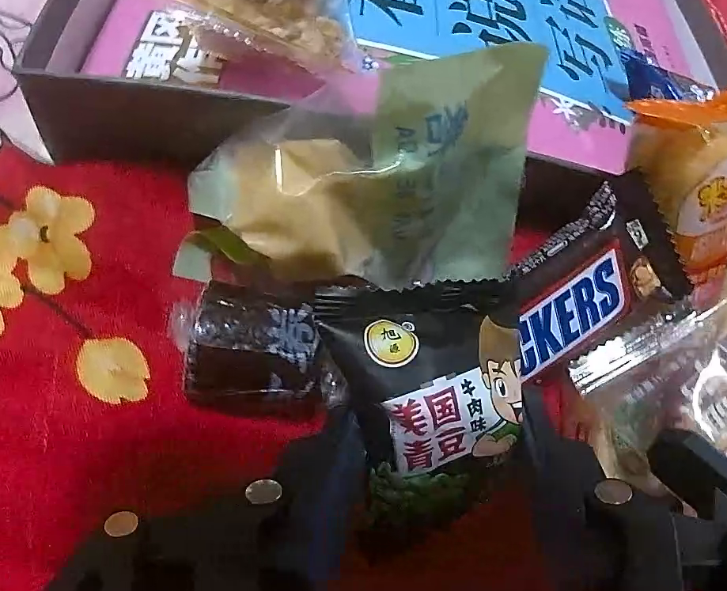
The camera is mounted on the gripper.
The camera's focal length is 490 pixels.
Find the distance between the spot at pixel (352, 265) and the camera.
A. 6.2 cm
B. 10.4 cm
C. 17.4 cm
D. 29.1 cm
B.
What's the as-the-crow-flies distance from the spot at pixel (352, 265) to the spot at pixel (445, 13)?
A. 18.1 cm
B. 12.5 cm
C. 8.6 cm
B.
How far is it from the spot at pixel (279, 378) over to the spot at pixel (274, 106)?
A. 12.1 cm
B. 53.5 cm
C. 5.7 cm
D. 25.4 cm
C.
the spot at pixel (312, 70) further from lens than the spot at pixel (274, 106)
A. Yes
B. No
A.
